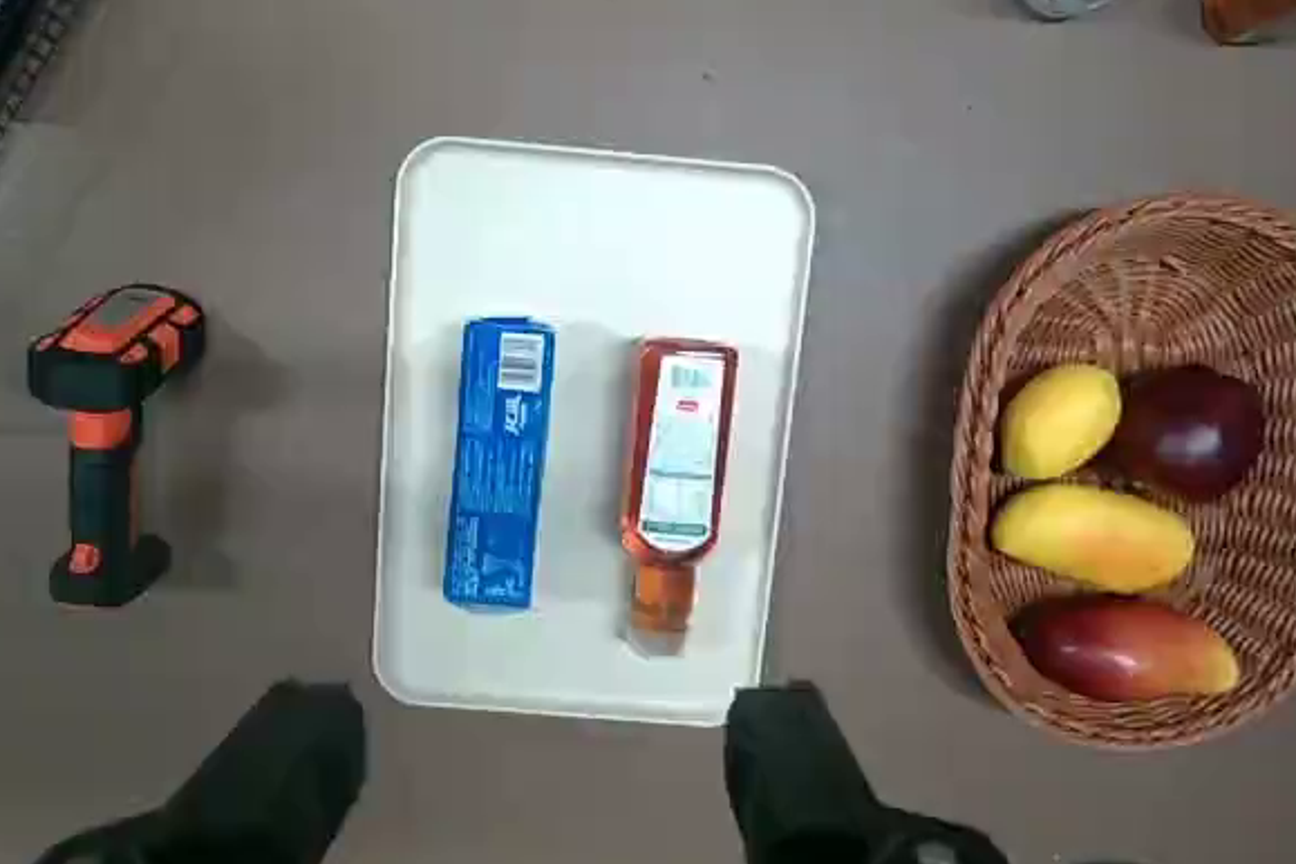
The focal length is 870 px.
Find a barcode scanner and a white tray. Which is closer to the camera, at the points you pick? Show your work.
Barcode scanner: at (104, 435), depth: about 50.2 cm
White tray: at (596, 220), depth: about 55.4 cm
Comparison: 50.2 < 55.4
Closer: barcode scanner
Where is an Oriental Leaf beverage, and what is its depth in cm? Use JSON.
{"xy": [672, 475], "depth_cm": 51.9}
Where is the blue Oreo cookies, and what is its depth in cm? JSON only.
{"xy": [495, 466], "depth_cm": 52.1}
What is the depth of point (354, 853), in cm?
62.1
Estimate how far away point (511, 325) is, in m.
0.510
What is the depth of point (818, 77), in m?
0.542
